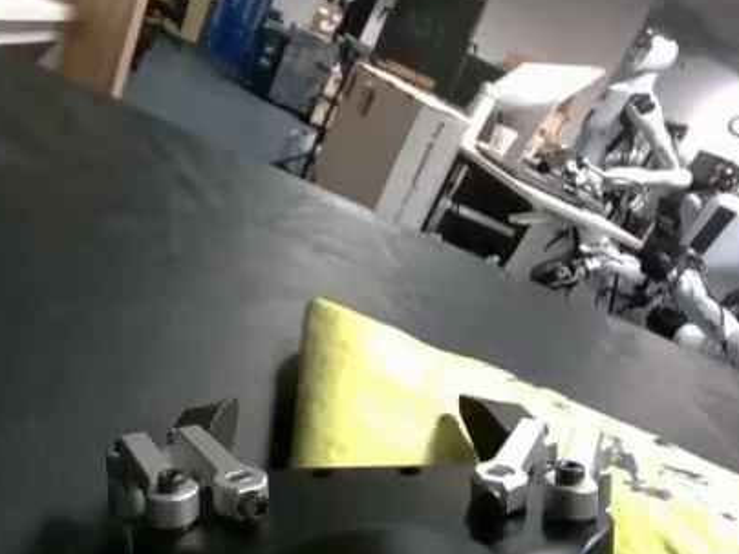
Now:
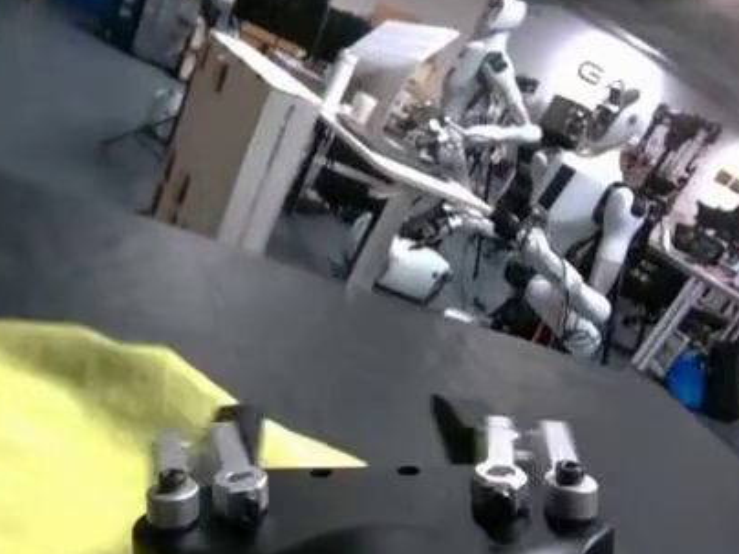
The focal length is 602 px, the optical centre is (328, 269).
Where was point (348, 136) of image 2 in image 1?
[488, 164]
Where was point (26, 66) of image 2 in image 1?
[178, 107]
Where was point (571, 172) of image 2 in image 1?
[731, 215]
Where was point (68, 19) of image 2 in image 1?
[215, 68]
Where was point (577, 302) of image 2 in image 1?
[736, 355]
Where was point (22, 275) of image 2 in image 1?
[230, 207]
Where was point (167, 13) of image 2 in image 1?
[304, 62]
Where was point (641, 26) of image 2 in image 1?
out of view
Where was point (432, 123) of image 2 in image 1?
[569, 164]
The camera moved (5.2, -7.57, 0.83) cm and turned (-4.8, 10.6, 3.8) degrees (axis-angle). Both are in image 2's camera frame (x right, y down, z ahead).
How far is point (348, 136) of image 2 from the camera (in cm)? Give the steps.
Same point in image 1: (488, 164)
Lens distortion: small
With the camera's turn undone = (488, 164) rotated by (4.8, -10.6, -3.8) degrees = (366, 108)
Disparity in y = 108 - 136 = -28 px
Pixels from centre = 108 - 269 = -161 px
Depth = (focal length × move down - pixels from centre × move ahead) / disparity = (602 × (-7.57) - (-161) × 0.83) / (-28) = (-4557.14 - (-133.63)) / (-28) = -4423.51 / (-28) = 158.0 cm
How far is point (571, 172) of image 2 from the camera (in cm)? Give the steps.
Same point in image 1: (731, 215)
Lens distortion: small
With the camera's turn undone = (731, 215) rotated by (4.8, -10.6, -3.8) degrees = (584, 150)
Disparity in y = 150 - 172 = -22 px
Pixels from centre = 150 - 269 = -119 px
Depth = (focal length × move down - pixels from centre × move ahead) / disparity = (602 × (-7.57) - (-119) × 0.83) / (-22) = (-4557.14 - (-98.77)) / (-22) = -4458.37 / (-22) = 202.7 cm
